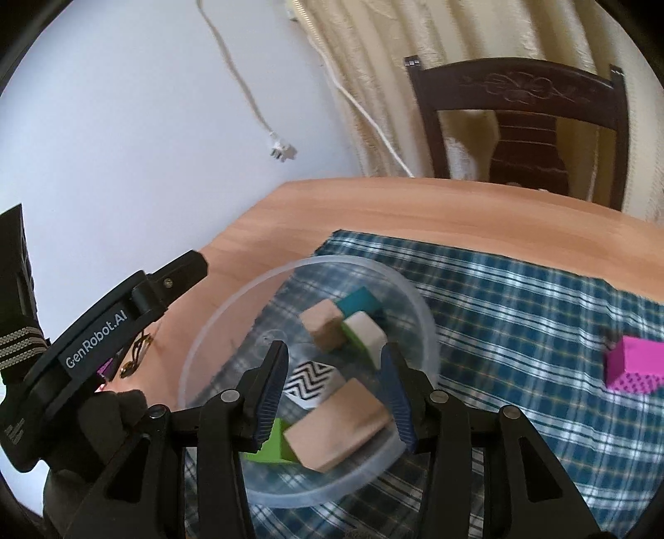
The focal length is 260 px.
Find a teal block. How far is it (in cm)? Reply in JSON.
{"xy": [358, 300], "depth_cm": 19.8}
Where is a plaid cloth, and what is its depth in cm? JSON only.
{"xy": [518, 311], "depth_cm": 16.6}
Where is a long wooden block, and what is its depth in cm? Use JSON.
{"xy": [336, 427], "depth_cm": 13.1}
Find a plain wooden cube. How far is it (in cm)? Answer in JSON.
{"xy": [326, 327], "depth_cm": 19.0}
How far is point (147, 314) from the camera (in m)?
0.081
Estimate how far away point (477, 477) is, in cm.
9.9
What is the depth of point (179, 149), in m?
0.430
